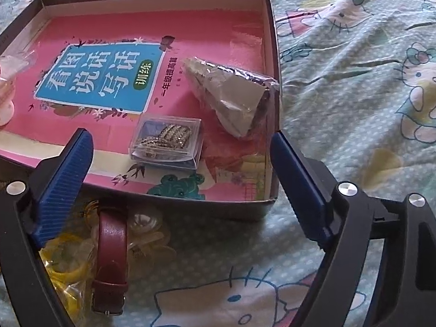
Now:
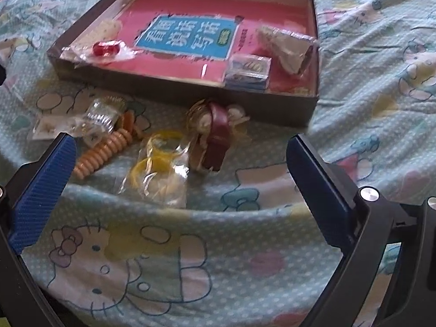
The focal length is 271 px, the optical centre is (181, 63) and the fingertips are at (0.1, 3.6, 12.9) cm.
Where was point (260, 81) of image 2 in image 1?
[183, 160]
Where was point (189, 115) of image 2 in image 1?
[86, 214]
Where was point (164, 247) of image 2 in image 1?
out of view
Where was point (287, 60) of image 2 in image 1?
[229, 117]
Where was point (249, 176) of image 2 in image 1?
[174, 302]
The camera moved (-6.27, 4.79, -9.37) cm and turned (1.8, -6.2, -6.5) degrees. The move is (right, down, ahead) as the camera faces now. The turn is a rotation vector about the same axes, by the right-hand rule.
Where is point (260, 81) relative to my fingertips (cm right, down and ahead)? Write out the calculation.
Same point in image 1: (183, 160)
Lens distortion: small
With the camera's turn undone = (183, 160) rotated by (-1.8, 6.2, 6.5) degrees = (201, 171)
Shift in y = 171 − 81 = 90 px
Pixels from centre = 171 − 63 = 108 px
Depth = (focal length × move down − pixels from centre × move ahead) / shift = (271 × 4.79 − 108 × (-9.37)) / 90 = (1298.09 − (-1011.96)) / 90 = 2310.05 / 90 = 25.7 cm
Right of the camera ≈ 7.7 cm
Down from the camera ≈ 1.7 cm
From the fingertips = (right, down, depth) − fingertips = (7.7, 1.7, 25.7) − (0.1, 3.6, 12.9) = (7.6, -1.9, 12.8) cm
Would the fingertips close on that exact spot? no
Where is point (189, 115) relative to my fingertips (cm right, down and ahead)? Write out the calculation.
Same point in image 1: (86, 214)
Lens distortion: too large to triangulate
Depth by eye ≈ 24.2 cm
Right of the camera = (x − centre x) × depth / focal length = (189 − 181) × 24.2 / 271 = 0.7 cm
Down from the camera = (y − centre y) × depth / focal length = (115 − 63) × 24.2 / 271 = 4.6 cm
From the fingertips = (right, down, depth) − fingertips = (0.7, 4.6, 24.2) − (0.1, 3.6, 12.9) = (0.6, 1.0, 11.3) cm
Would the fingertips close on that exact spot? no
